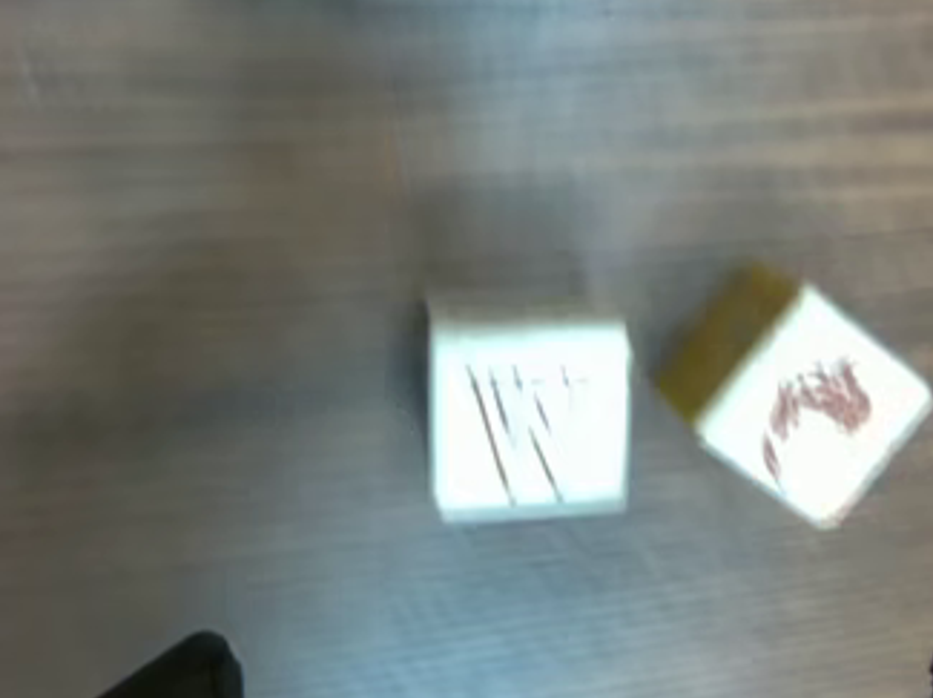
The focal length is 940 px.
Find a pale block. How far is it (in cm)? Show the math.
Location: (526, 366)
Edge pixels: (531, 311), (531, 515)
Size in the image = 515 − 311 = 204 px
True size ≈ 3.2 cm
Depth = focal length × true size / size in the image = 940 × 3.2 / 204 = 14.7 cm
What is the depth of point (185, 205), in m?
0.155
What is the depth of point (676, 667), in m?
0.194
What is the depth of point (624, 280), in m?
0.172
